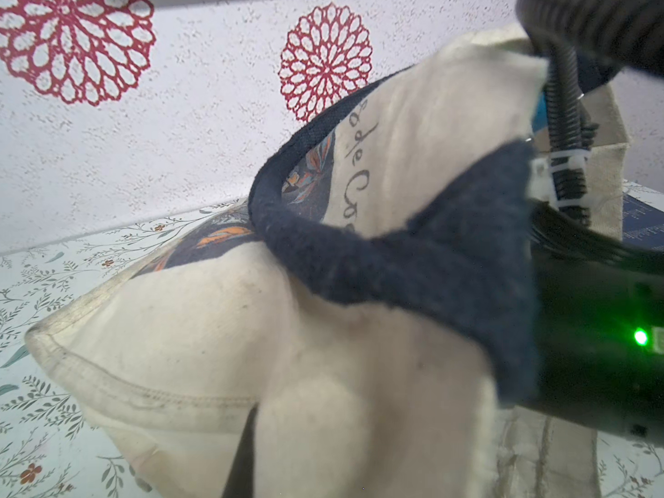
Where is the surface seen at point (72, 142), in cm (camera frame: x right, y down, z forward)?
(-38.9, -15.1, 40.5)

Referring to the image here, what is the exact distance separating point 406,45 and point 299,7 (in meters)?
0.199

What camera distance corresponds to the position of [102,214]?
47.3cm

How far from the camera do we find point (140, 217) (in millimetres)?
496

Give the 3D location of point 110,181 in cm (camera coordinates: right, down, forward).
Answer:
(-36.5, -10.4, 45.4)

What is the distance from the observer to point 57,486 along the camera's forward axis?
205 millimetres

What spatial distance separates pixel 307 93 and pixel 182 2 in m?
0.214

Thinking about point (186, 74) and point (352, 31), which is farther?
point (352, 31)

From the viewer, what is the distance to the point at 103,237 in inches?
17.22

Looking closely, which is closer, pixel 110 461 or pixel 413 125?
pixel 413 125

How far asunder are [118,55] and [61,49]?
0.067 metres

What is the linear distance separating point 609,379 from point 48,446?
359 mm

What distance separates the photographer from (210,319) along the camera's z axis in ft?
0.357

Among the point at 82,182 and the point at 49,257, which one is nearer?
the point at 49,257

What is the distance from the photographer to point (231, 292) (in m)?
0.111

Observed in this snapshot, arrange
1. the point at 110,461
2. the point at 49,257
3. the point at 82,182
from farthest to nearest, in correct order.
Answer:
1. the point at 82,182
2. the point at 49,257
3. the point at 110,461

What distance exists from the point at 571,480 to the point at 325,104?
1.704 feet

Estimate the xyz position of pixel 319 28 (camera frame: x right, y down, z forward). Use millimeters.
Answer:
(-23, -317, 471)

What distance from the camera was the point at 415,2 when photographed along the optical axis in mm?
512

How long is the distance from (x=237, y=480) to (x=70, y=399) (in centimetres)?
30.9

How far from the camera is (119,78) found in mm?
392

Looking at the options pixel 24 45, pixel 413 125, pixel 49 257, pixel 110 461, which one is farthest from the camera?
pixel 49 257

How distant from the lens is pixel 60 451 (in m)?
0.223
